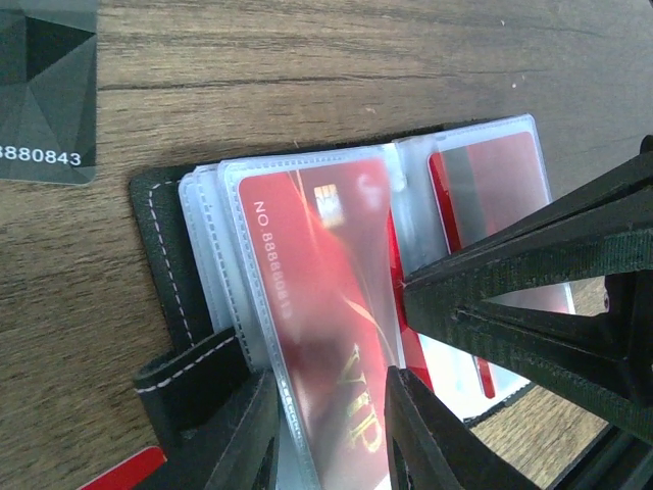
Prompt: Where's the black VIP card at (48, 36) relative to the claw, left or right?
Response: Hmm, left.

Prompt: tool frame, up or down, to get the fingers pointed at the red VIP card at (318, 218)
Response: In the gripper's frame, pointing straight at the red VIP card at (318, 218) requires the gripper to move up.

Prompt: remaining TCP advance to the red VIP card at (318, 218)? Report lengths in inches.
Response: Still 0.9 inches.

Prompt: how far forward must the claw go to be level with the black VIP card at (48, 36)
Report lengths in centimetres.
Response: That'd be 2.6 centimetres.

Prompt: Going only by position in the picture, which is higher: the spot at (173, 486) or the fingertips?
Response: In the picture, the fingertips appear higher than the spot at (173, 486).

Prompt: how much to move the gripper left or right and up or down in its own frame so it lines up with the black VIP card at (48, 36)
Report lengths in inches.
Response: It's 2.4 inches to the left and 3.0 inches up.

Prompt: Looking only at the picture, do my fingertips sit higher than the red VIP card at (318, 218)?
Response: No.

